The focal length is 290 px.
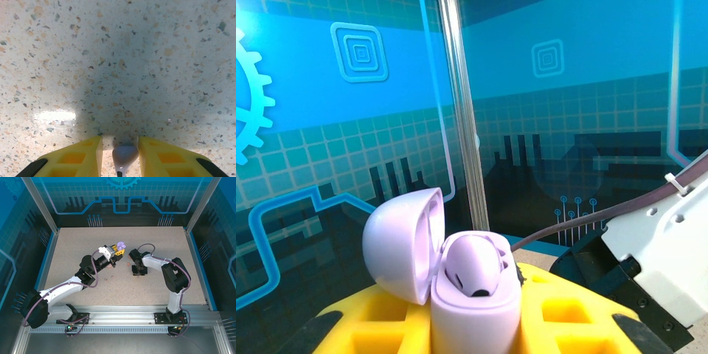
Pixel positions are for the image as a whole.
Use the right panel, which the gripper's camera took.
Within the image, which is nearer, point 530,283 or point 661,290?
point 530,283

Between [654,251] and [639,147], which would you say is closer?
[654,251]

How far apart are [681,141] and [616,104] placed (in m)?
0.140

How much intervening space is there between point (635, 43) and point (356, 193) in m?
0.635

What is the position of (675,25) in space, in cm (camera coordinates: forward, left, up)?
(50.7, -36.3, 26.9)

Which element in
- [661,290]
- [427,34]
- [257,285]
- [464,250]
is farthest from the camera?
[427,34]

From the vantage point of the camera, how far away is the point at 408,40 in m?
0.691

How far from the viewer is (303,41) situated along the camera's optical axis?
0.514 metres

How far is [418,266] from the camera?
0.211ft

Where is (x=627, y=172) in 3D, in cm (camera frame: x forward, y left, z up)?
(62.5, -34.0, 1.0)

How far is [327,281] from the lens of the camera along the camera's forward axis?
56.4 cm

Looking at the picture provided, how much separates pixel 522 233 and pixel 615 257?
67.4 cm

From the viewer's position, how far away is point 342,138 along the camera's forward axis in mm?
577

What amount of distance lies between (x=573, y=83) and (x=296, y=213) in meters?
0.625

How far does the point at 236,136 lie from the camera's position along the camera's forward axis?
1.465ft

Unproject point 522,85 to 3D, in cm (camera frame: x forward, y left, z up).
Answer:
(71.6, -12.6, 22.6)

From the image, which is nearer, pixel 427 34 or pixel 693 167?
pixel 693 167

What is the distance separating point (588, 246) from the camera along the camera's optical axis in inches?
8.28

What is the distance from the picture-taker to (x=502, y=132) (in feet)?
2.600

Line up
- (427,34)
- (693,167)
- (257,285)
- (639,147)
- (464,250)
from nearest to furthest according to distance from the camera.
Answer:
(464,250) < (693,167) < (257,285) < (639,147) < (427,34)

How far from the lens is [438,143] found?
784 mm

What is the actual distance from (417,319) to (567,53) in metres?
0.682
